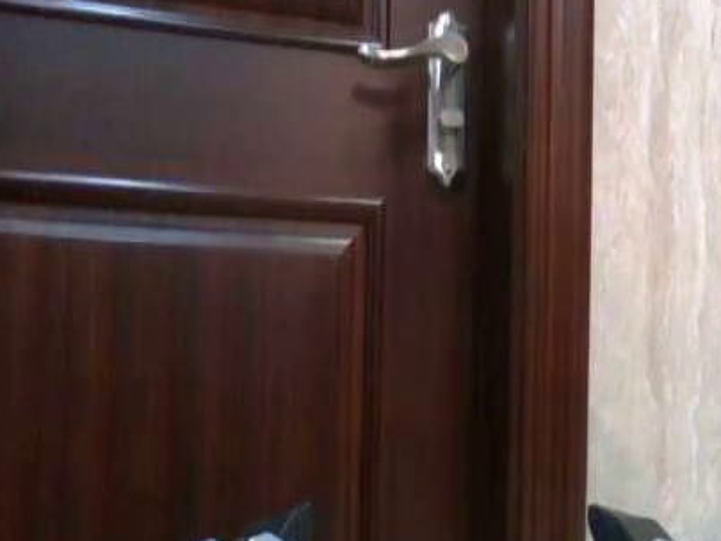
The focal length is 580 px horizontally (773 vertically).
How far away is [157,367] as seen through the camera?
0.621 metres

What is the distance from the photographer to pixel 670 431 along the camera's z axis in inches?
21.93

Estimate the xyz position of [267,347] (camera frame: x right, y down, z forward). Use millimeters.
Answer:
(-96, 62, 631)

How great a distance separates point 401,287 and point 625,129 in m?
0.265

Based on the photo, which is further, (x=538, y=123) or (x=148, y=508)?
(x=148, y=508)

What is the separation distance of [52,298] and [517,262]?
46.5cm

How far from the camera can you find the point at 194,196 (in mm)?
633

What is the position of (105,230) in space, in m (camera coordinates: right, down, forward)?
(-0.256, -0.029, 0.625)

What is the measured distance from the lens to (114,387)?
61.6 cm

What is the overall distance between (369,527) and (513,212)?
0.298 metres

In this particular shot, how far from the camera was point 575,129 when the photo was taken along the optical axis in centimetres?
54.9

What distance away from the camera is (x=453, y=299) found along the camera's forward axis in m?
0.648

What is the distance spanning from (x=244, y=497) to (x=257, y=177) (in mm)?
256

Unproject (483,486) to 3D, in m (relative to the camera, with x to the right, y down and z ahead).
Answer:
(0.133, 0.174, 0.603)

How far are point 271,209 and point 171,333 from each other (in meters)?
0.142

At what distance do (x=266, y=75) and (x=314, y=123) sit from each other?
0.062m

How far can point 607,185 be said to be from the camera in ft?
1.866

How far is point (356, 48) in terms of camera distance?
0.659m

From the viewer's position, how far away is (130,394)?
2.025ft

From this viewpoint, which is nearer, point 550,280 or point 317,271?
point 550,280

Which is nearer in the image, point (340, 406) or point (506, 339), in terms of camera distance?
point (506, 339)
